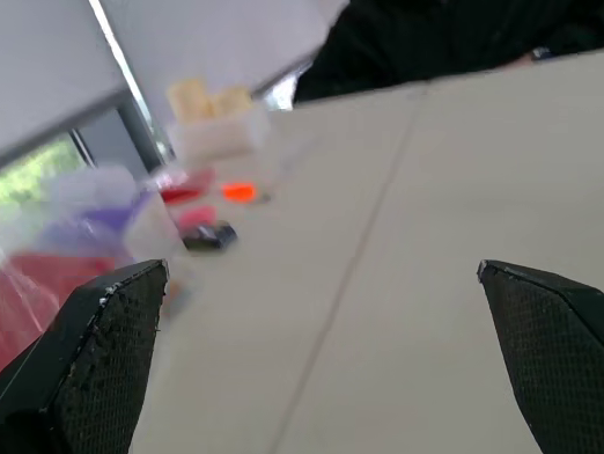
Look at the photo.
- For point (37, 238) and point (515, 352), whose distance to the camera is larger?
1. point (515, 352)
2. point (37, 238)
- 2. point (37, 238)
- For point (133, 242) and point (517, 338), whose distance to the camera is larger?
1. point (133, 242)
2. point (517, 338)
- 1. point (133, 242)
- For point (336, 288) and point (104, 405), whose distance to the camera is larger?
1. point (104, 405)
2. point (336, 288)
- 2. point (336, 288)
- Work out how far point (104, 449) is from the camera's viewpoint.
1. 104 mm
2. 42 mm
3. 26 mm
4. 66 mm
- 4. 66 mm
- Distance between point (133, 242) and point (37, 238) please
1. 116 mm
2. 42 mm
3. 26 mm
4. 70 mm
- 4. 70 mm
